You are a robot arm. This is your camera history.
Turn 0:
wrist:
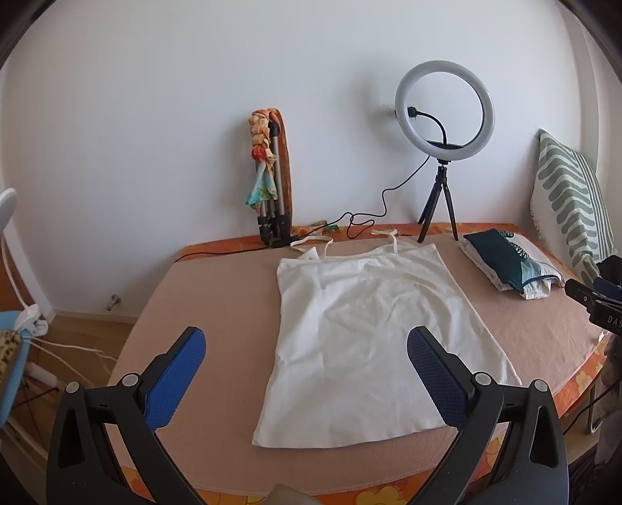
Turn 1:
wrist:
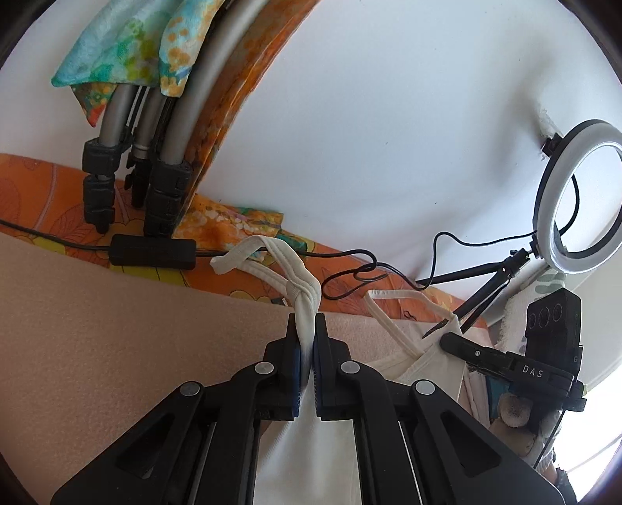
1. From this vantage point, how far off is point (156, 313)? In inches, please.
5.1 inches.
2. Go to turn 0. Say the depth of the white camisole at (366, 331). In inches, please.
13.4 inches.
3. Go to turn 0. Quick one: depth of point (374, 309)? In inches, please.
14.8 inches.
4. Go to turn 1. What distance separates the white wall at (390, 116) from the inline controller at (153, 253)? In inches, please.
8.4 inches.
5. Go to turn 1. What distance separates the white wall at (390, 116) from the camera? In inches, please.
6.8 inches.
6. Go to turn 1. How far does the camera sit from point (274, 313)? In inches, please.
7.3 inches.
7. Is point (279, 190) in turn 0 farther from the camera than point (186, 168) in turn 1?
Yes.
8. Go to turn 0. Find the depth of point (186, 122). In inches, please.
19.1 inches.
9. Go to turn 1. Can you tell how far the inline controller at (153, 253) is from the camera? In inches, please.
5.6 inches.
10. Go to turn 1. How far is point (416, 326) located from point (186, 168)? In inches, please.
12.7 inches.
